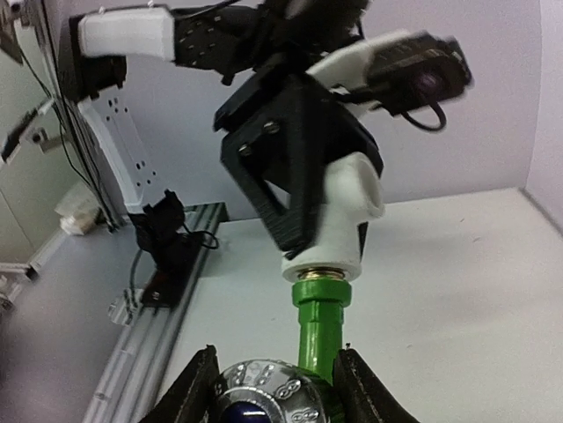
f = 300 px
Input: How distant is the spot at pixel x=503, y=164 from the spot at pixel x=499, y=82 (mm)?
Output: 192 millimeters
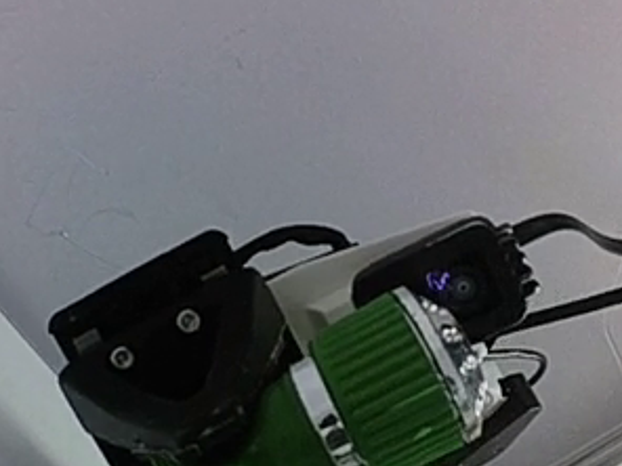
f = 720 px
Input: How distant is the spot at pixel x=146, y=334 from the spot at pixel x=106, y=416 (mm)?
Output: 34 millimeters
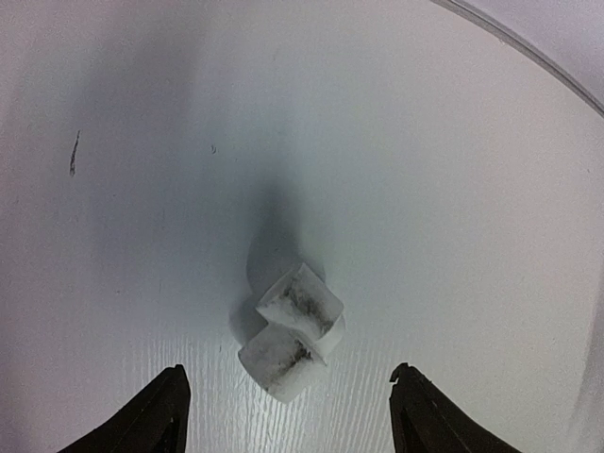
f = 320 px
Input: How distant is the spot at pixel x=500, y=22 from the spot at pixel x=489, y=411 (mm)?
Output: 398 millimeters
